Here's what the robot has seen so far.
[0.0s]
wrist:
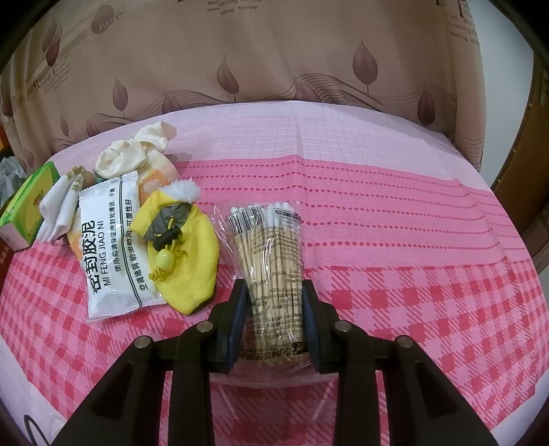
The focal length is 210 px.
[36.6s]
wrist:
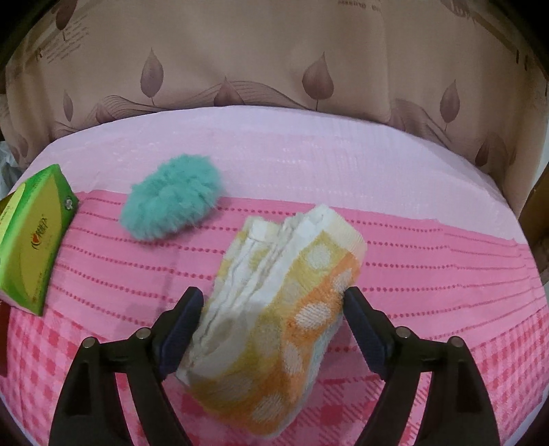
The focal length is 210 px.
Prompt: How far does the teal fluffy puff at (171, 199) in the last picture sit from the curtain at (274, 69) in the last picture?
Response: 25.6 centimetres

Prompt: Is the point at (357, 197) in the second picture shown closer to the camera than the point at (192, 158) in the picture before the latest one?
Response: yes

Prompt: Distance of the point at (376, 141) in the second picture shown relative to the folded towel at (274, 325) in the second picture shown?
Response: 27.7 centimetres

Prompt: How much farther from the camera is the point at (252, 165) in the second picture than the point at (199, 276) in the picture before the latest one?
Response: 8.7 centimetres

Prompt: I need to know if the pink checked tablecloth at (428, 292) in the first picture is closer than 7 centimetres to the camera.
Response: no

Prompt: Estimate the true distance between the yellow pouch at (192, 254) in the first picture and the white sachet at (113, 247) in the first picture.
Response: 6.3 centimetres

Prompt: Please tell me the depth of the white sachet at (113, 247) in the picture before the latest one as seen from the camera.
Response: 11.5 centimetres

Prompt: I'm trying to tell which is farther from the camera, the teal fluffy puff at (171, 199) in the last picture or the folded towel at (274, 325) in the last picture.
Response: the teal fluffy puff

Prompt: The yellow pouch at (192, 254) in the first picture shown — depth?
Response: 11.7 centimetres

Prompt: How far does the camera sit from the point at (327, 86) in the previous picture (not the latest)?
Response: 31.4 centimetres

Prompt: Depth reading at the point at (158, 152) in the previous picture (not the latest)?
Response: 17.0 centimetres

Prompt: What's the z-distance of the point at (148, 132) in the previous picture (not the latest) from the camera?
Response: 16.9 centimetres

